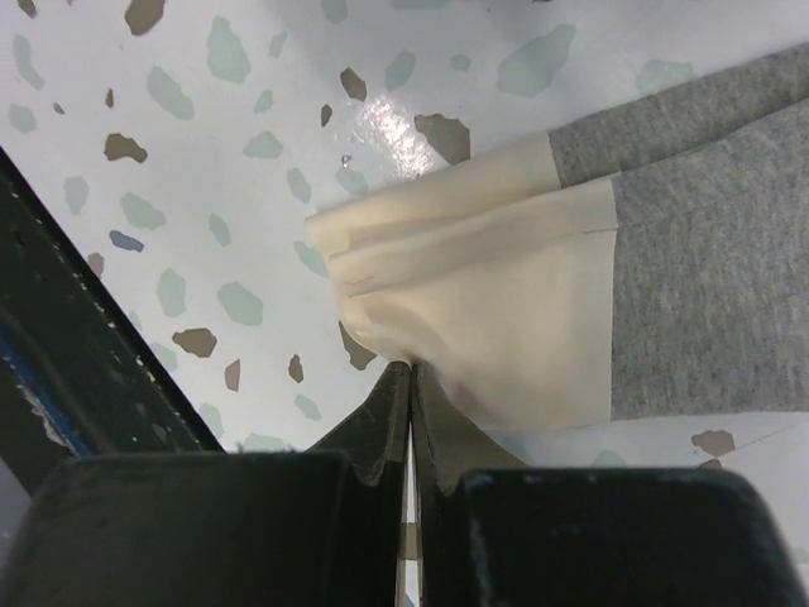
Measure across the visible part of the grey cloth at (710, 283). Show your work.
Physical size ≈ 6.5 cm
Opposite edges: (710, 144), (710, 412)
Apparent size = 412 - 144 = 268 px
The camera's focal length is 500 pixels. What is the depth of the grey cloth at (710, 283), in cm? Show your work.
Depth = focal length × physical size / apparent size = 500 × 6.5 / 268 = 12.1 cm
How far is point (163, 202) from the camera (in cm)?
17.7
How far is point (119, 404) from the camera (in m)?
0.21
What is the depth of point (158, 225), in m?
0.18
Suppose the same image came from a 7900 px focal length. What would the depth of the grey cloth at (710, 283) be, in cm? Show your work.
Depth = focal length × physical size / apparent size = 7900 × 6.5 / 268 = 191.6 cm
